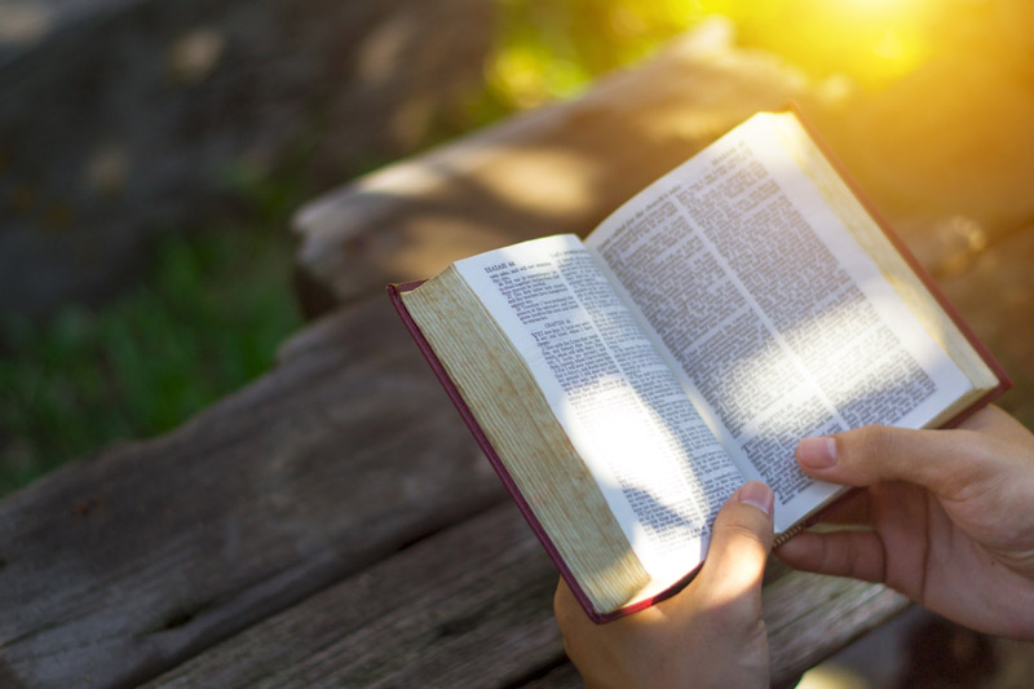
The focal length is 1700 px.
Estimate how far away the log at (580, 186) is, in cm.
86.9
